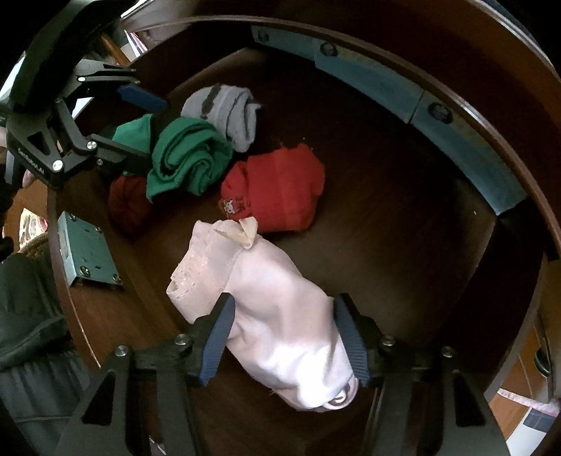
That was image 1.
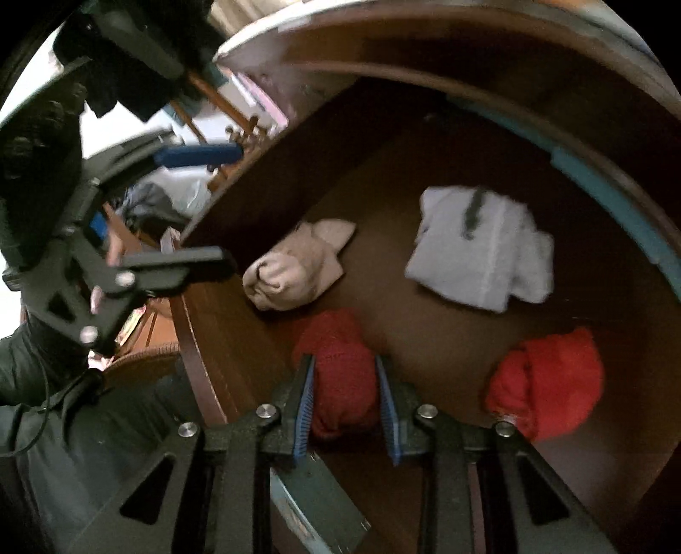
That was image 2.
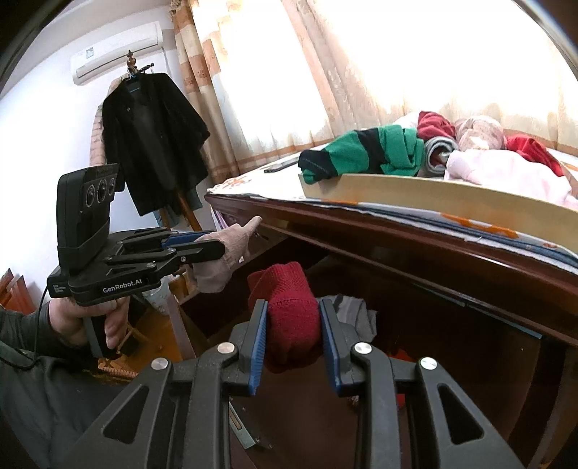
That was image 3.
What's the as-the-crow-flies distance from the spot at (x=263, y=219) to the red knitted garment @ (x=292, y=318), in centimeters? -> Approx. 25.4 centimeters.
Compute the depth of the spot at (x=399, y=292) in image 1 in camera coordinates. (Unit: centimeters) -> Approx. 10.8 centimeters.
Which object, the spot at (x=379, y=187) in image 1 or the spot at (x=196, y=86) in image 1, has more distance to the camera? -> The spot at (x=196, y=86) in image 1.
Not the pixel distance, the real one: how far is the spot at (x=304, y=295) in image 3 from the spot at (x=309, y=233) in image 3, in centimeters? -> Approx. 14.8 centimeters.
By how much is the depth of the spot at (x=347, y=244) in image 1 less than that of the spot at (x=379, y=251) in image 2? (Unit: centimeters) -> 7.8 centimeters.
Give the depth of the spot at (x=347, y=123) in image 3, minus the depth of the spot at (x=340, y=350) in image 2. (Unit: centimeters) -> 58.8 centimeters.
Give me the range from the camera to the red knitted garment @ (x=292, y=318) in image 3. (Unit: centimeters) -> Approx. 11.0 centimeters.
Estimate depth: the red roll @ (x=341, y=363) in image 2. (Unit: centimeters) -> Approx. 11.6 centimeters.
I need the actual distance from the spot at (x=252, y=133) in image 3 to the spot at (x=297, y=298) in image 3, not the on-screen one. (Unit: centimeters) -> Approx. 120.5 centimeters.
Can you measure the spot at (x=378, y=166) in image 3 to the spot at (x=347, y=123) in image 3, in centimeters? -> Approx. 64.2 centimeters.
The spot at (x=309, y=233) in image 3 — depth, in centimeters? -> Approx. 26.3 centimeters.
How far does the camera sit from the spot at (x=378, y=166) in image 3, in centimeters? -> Approx. 20.3 centimeters.
